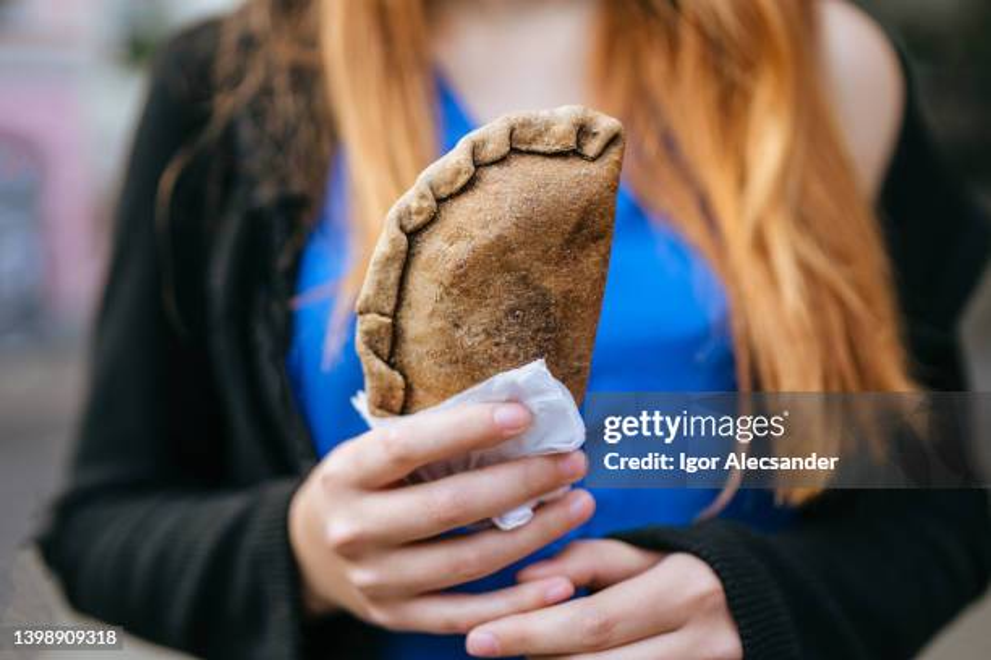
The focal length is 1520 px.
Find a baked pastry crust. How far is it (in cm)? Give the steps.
Pixel: (493, 261)
Opposite edges: (376, 413), (606, 115)
Span in pixels = sqrt((606 - 376)**2 + (413 - 115)**2) = 376 px
Physical span ~ 12.8 cm
Depth = focal length * physical span / span in pixels = 1520 * 12.8 / 376 = 51.7 cm
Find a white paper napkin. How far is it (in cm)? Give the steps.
Pixel: (531, 442)
Opposite edges: (370, 426), (580, 419)
Span in pixels = sqrt((580 - 370)**2 + (426 - 419)**2) = 210 px
Physical span ~ 7.5 cm
Depth = focal length * physical span / span in pixels = 1520 * 7.5 / 210 = 54.3 cm
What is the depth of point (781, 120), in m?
0.733
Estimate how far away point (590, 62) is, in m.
0.772
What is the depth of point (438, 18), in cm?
79.2
